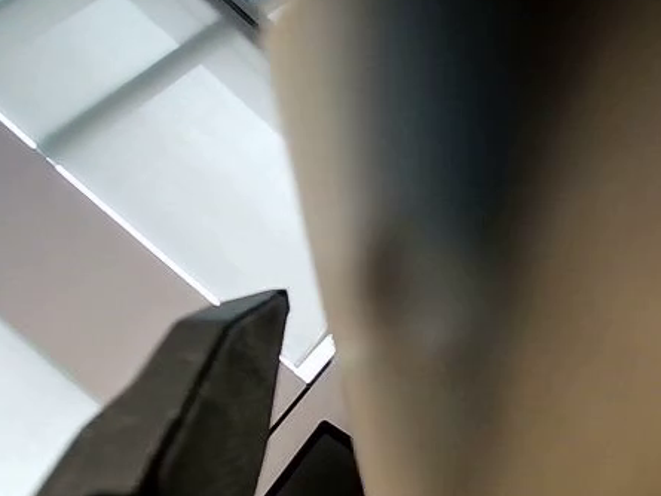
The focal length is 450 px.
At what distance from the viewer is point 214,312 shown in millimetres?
79

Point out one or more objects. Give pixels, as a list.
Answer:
- leg (605, 279)

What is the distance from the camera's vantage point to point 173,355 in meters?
0.07

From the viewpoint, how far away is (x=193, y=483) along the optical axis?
6.2cm

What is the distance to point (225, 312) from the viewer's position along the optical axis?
7.8 centimetres

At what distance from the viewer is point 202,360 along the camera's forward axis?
0.07 metres

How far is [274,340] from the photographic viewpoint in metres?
0.09
